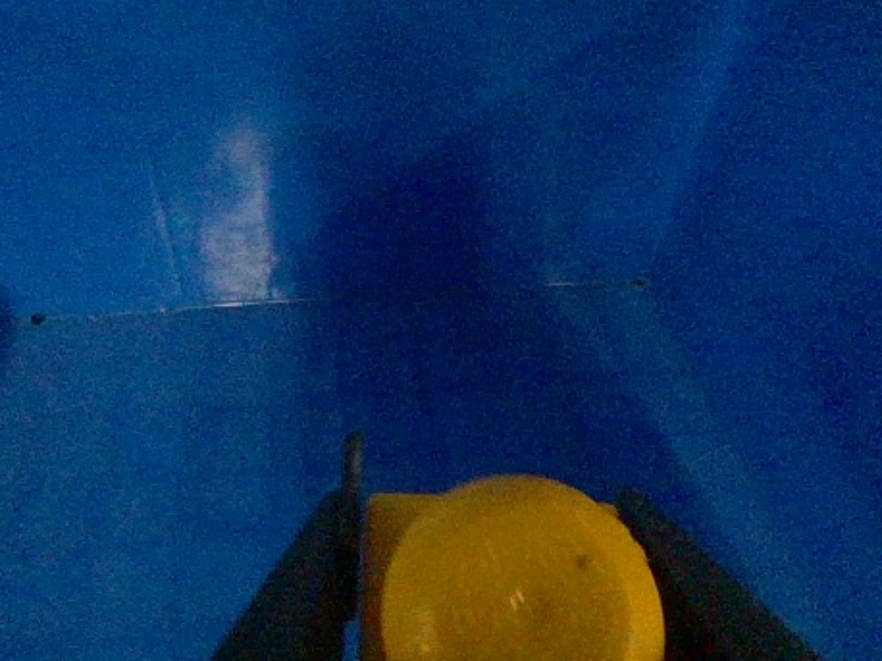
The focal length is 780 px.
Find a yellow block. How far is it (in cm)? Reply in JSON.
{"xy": [513, 625], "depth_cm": 7.1}
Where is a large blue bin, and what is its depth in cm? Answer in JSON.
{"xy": [603, 197], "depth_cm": 34.4}
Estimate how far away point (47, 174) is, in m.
0.31
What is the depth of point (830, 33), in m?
0.24
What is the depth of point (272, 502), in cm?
29.6
